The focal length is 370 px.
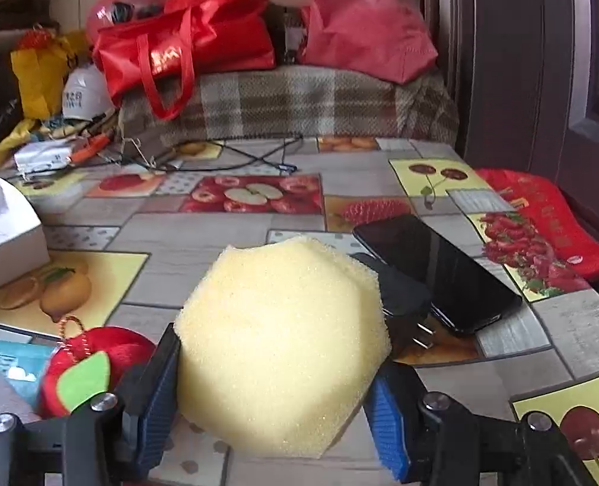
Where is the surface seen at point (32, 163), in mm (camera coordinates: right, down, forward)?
(-489, -146, 533)

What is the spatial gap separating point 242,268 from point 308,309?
28mm

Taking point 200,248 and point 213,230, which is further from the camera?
point 213,230

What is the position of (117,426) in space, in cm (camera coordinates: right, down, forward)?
(-4.1, 4.3, 6.9)

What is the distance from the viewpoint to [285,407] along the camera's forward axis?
0.308 ft

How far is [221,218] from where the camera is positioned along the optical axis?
38.0cm

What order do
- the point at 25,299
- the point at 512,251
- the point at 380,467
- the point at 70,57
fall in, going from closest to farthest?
the point at 380,467 → the point at 25,299 → the point at 512,251 → the point at 70,57

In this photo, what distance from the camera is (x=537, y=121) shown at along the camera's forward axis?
2.154 feet

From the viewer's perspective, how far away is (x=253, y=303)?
0.364 ft

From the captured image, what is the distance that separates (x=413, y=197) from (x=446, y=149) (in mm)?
215

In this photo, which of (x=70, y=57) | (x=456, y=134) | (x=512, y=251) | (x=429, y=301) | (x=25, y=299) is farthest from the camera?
(x=70, y=57)

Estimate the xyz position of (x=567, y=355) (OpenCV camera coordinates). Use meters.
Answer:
(0.189, 0.078, 0.197)

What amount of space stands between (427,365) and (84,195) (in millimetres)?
470

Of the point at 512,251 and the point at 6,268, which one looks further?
the point at 512,251

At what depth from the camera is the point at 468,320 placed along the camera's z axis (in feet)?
0.764

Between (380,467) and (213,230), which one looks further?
(213,230)

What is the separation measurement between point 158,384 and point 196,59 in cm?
71.7

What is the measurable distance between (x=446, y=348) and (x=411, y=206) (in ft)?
0.717

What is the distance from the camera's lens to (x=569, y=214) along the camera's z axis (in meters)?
0.552

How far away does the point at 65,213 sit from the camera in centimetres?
39.4

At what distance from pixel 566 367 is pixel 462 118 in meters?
0.643

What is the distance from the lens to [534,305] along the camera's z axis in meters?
0.245

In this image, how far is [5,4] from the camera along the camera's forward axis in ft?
2.160
